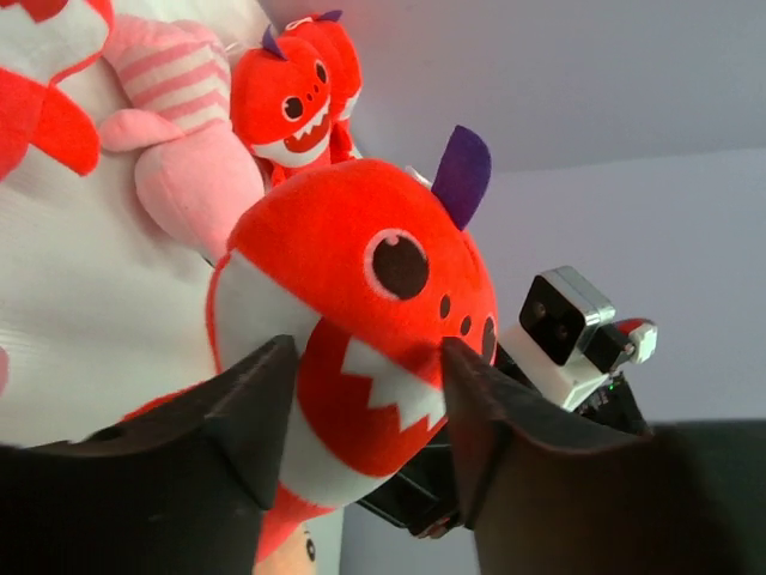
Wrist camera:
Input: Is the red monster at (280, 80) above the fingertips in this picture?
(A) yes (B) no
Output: (A)
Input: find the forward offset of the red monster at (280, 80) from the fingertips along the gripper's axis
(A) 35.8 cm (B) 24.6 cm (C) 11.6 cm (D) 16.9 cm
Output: (A)
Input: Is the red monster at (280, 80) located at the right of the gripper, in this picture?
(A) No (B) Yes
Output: (A)
